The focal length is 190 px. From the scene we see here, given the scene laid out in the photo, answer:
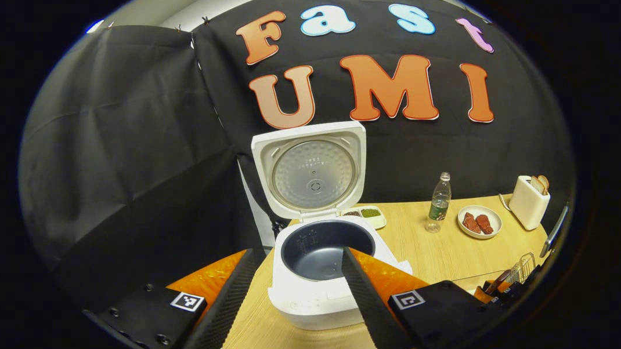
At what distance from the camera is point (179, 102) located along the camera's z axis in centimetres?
61.7

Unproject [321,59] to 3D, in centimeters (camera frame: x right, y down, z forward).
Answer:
(5.7, -51.6, 60.2)

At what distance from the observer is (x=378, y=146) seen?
67.5 cm

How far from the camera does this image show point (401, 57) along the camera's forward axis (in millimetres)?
483

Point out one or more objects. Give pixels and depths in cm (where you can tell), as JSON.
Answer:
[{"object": "dark inner pot", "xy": [322, 251], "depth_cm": 48.8}, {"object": "rice cooker", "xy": [322, 279]}]

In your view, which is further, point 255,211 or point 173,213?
point 255,211

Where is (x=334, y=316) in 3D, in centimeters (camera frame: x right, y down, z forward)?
(3.8, 21.1, 17.5)

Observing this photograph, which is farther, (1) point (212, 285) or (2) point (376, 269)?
(2) point (376, 269)

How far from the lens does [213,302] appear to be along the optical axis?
61 mm

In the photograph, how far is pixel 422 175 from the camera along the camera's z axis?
2.217 ft

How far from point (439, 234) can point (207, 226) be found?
94.0cm

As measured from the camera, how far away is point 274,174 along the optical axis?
40.2 centimetres

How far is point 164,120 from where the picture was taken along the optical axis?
538 mm

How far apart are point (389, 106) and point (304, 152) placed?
17.34 inches

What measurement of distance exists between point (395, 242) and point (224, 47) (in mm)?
1273

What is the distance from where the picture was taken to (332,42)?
0.55 metres

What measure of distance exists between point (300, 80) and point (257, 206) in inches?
34.73

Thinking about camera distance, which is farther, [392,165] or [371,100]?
[392,165]
